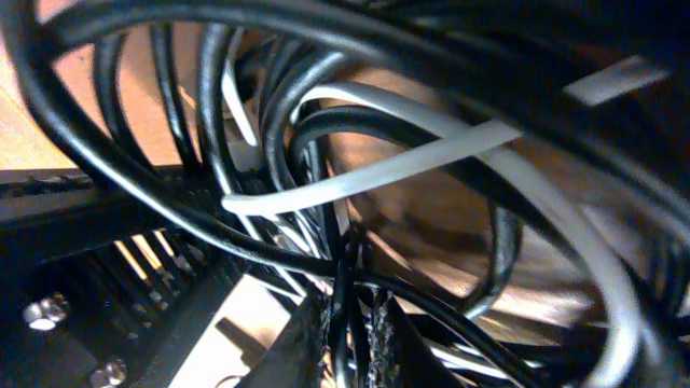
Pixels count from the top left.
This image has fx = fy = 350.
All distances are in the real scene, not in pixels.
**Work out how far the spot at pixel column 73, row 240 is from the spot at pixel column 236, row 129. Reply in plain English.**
The spot at pixel column 73, row 240 and the spot at pixel column 236, row 129 sit about 5.7cm from each other.

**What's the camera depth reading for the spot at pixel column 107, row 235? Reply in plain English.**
From the lens, the spot at pixel column 107, row 235 is about 7.5cm away.

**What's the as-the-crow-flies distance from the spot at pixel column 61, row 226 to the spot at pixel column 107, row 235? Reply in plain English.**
The spot at pixel column 61, row 226 and the spot at pixel column 107, row 235 are 0.9cm apart.

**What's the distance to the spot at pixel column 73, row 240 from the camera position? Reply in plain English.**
In this image, the depth of the spot at pixel column 73, row 240 is roughly 6.8cm.

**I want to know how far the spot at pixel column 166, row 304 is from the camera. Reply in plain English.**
Judging by eye, the spot at pixel column 166, row 304 is 8.7cm from the camera.

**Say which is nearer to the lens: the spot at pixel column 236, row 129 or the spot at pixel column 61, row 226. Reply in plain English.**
In the comparison between the spot at pixel column 236, row 129 and the spot at pixel column 61, row 226, the closer to the camera is the spot at pixel column 61, row 226.

